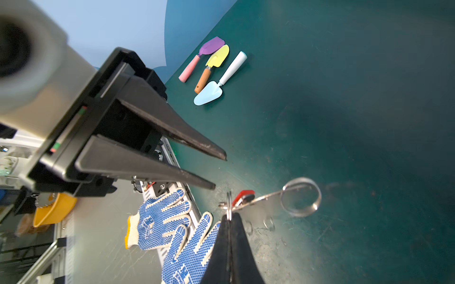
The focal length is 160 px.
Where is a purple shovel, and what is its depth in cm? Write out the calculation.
Position in the image: (214, 44)
Endpoints: (178, 78), (220, 38)
Size in the image = √((220 − 178)² + (78 − 38)²) = 58 px
True size ≈ 20.0 cm
Distance = focal length × true size / size in the image = 160 × 20.0 / 58 = 55.2 cm
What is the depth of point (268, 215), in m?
0.310
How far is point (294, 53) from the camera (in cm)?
41.3
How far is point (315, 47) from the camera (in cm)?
39.1
